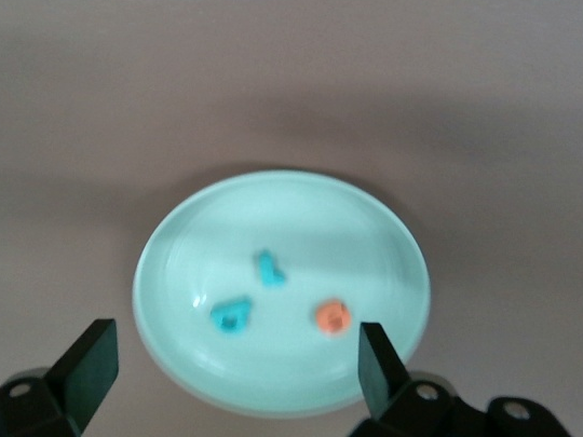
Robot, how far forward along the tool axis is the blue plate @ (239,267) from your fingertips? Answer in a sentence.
In the gripper's forward direction, the gap from the tips to the blue plate @ (239,267) measures 13.4 cm.

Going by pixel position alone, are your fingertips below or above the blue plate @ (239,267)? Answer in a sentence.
In the picture, the fingertips are below the blue plate @ (239,267).

